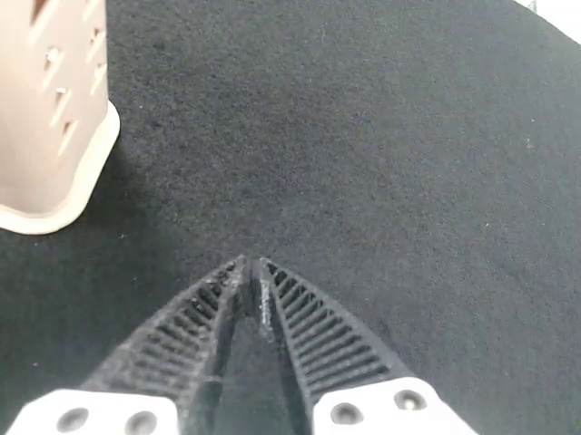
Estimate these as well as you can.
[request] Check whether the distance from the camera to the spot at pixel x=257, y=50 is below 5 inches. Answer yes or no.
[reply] No.
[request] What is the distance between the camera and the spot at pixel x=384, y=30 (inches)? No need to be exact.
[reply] Roughly 11 inches.
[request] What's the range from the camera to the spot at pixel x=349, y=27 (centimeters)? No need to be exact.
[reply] The depth is 27 centimeters.
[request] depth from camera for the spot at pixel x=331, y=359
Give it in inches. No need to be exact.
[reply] Roughly 4 inches.
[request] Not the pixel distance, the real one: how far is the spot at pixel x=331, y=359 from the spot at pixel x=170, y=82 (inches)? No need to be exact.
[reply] Estimated: 7 inches.
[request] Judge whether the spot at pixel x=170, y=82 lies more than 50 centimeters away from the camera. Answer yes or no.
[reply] No.
